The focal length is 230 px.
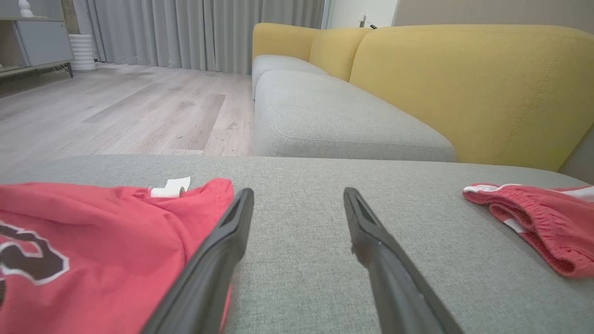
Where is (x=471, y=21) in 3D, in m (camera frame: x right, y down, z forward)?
(0.800, -0.720, 0.991)

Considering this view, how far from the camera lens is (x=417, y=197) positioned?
27.9 centimetres

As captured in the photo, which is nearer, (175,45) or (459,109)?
(459,109)

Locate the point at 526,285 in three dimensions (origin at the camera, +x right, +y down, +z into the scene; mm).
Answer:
(193, 91, 180)

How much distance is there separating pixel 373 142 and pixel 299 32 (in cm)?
238.4

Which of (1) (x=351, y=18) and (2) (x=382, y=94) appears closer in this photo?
(2) (x=382, y=94)

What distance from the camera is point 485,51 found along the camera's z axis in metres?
0.635

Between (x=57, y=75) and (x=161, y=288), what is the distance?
316.0cm

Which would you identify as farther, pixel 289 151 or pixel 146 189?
pixel 289 151

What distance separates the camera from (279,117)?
0.630 m

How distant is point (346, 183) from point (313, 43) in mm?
2492

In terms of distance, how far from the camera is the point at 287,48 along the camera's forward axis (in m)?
2.527

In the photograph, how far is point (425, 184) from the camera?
1.028ft

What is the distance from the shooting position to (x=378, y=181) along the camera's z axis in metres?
0.307

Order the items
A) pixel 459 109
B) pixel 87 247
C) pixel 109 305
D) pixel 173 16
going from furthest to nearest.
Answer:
pixel 173 16 > pixel 459 109 > pixel 87 247 > pixel 109 305

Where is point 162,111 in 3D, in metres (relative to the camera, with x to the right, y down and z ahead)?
(-0.938, -0.463, 1.551)

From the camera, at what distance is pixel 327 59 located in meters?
1.899

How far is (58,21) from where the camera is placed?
178.3 centimetres

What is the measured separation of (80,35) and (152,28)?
0.906 metres

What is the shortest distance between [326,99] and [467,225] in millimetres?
630

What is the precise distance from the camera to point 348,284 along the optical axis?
0.166 m

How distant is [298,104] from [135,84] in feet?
7.133

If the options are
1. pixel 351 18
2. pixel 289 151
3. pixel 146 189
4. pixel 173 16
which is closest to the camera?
pixel 146 189
